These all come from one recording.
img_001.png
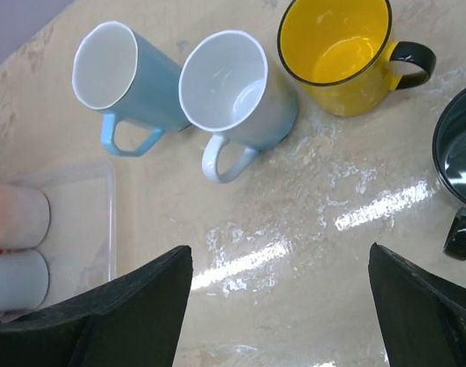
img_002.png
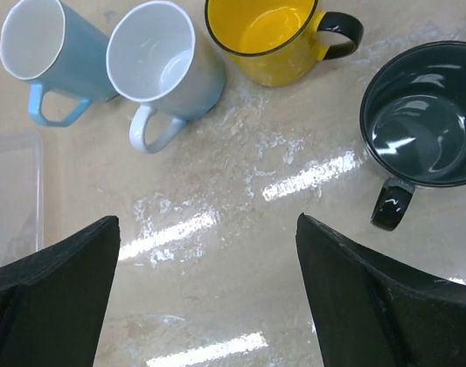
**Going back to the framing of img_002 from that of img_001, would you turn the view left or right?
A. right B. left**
A.

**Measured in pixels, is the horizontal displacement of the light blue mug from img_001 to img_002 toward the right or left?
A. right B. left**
B.

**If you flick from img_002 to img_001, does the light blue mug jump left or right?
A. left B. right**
B.

